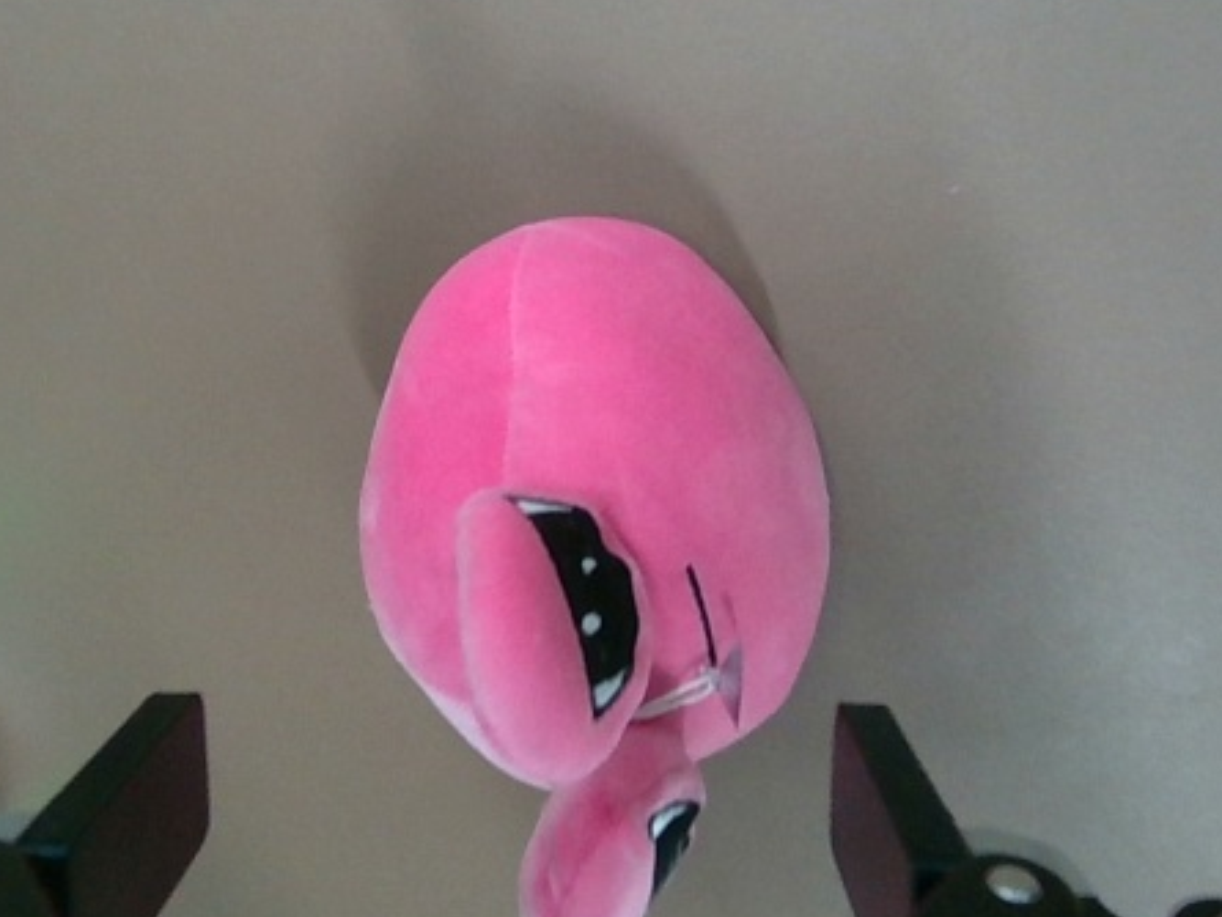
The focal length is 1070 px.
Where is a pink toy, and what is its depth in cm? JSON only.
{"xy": [594, 506], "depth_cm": 26.4}
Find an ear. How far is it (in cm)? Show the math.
Pixel: (613, 833)
Endpoints: (545, 807), (667, 875)
Apparent size = √((667 - 545)² + (875 - 807)²) = 140 px
Actual size ≈ 3.3 cm
Depth = focal length × actual size / apparent size = 1070 × 3.3 / 140 = 25.2 cm
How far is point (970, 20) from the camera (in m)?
0.324
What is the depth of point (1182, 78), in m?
0.315
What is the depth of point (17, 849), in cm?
11.4
